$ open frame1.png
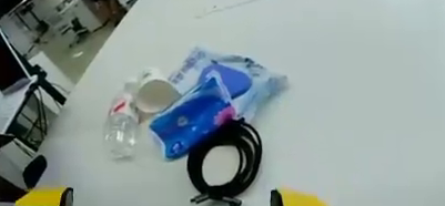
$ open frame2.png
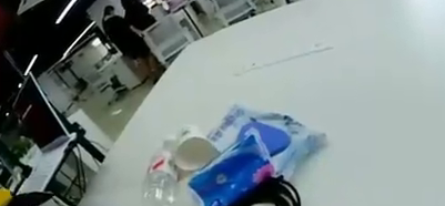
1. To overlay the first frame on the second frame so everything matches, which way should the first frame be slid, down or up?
Down
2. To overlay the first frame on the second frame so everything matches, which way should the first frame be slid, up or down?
Down
